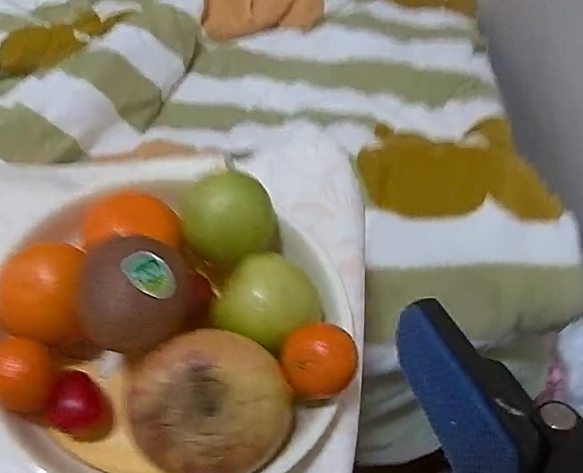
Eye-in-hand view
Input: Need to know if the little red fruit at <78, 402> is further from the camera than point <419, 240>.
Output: No
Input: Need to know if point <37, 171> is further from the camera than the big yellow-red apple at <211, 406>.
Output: Yes
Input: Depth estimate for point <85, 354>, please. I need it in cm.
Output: 26.7 cm
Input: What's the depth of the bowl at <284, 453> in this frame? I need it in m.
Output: 0.228 m
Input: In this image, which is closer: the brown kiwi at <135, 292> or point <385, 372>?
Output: The brown kiwi at <135, 292>
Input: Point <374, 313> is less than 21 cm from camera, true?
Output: No
